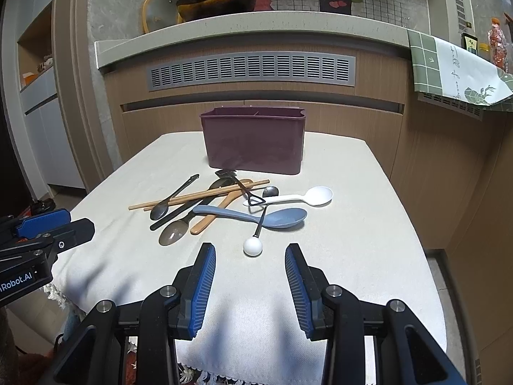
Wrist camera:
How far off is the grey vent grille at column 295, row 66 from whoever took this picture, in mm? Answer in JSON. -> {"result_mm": 479}
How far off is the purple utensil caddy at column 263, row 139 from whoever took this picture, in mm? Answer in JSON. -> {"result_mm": 363}
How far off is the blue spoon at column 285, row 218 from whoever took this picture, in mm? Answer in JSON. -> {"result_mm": 277}
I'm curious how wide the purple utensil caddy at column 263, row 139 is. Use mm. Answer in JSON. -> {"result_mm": 178}
